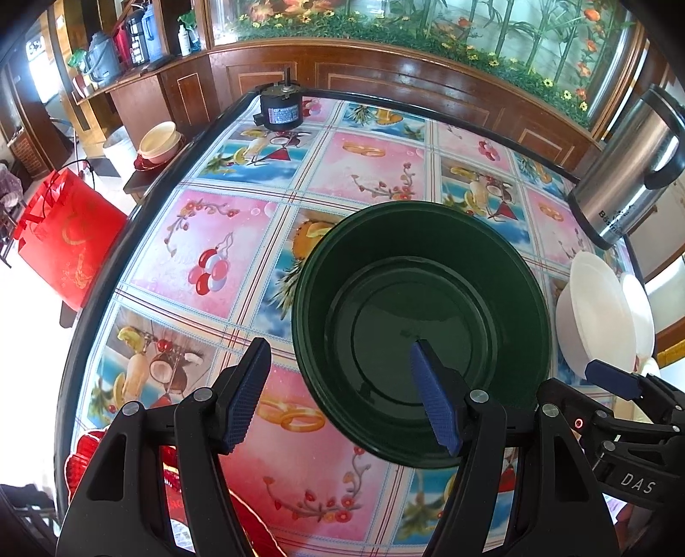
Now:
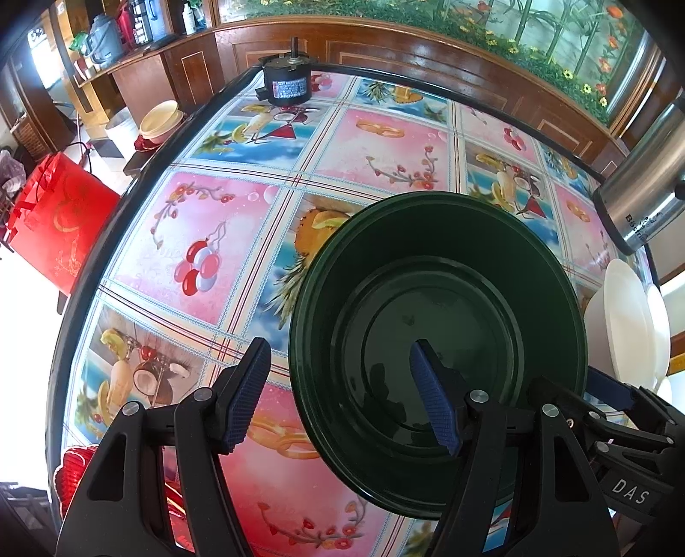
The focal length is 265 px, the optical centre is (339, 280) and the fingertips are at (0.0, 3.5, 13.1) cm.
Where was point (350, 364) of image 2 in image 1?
[342, 347]
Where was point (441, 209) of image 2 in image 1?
[414, 215]
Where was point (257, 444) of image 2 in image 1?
[262, 420]
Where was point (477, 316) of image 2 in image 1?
[452, 307]
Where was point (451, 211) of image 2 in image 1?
[424, 217]
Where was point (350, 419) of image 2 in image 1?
[345, 395]
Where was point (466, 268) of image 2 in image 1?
[440, 266]
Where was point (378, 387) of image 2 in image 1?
[368, 367]
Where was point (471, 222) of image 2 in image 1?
[443, 226]
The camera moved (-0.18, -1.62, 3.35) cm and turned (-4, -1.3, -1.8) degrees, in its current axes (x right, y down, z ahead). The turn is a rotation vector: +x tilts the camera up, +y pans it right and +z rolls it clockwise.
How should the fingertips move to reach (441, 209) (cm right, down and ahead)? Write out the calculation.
Match in image 1: (414, 215)
Lens distortion: too large to triangulate
Estimated depth ≈ 13.8 cm
Right of the camera ≈ 5.7 cm
Down from the camera ≈ -4.0 cm
From the fingertips = (right, down, depth) − fingertips = (5.7, -4.0, 13.8) − (0.0, 3.5, 13.1) = (5.7, -7.5, 0.7) cm
Is that point where the fingertips would close? no
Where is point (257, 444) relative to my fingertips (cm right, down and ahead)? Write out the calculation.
Match in image 1: (262, 420)
Lens distortion: too large to triangulate
Estimated depth ≈ 13.3 cm
Right of the camera ≈ -5.0 cm
Down from the camera ≈ 10.0 cm
From the fingertips = (right, down, depth) − fingertips = (-5.0, 10.0, 13.3) − (0.0, 3.5, 13.1) = (-5.0, 6.5, 0.2) cm
Is that point where the fingertips would close? no
